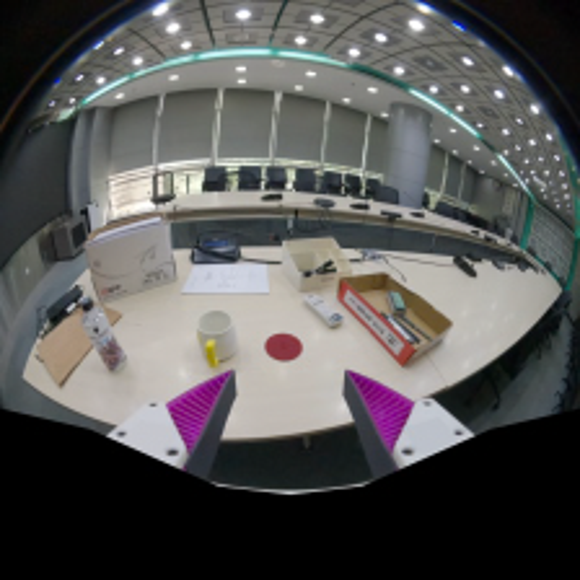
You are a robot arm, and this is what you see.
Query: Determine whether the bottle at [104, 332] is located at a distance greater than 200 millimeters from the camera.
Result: Yes
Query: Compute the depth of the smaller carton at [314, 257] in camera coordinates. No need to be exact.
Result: 830 millimeters.
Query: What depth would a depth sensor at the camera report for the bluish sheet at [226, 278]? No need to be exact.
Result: Around 790 millimeters.
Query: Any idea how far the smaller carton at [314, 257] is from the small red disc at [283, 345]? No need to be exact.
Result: Around 397 millimeters.
